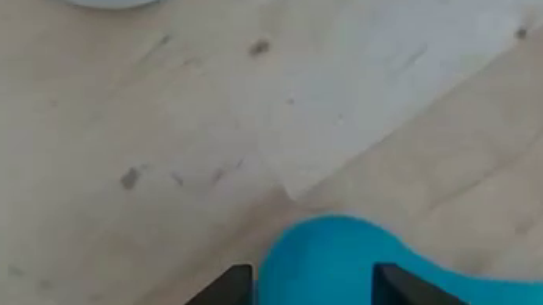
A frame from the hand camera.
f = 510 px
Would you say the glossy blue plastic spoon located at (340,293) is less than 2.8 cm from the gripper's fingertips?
Yes.
